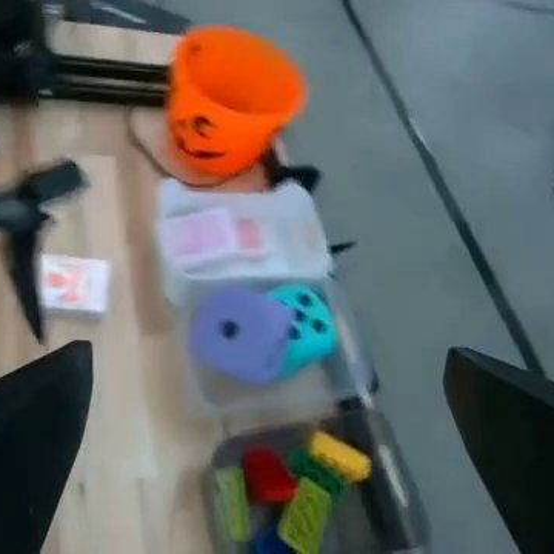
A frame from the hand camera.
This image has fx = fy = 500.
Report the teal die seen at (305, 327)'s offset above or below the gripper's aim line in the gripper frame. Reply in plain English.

The TCP, moving up or down in the end effector's frame to center on the teal die seen at (305, 327), needs to go 18 cm down.

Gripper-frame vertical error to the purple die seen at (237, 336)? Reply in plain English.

The up/down move of the end effector in its own frame that lines it up with the purple die seen at (237, 336) is 15 cm down.

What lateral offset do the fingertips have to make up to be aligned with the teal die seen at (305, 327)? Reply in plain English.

The lateral offset of the teal die seen at (305, 327) from the gripper fingertips is 8 cm right.

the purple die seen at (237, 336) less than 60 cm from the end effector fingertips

yes

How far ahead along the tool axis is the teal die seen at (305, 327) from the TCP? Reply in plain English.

The teal die seen at (305, 327) lies ahead of the gripper tips, along the gripper axis, by 39 cm.

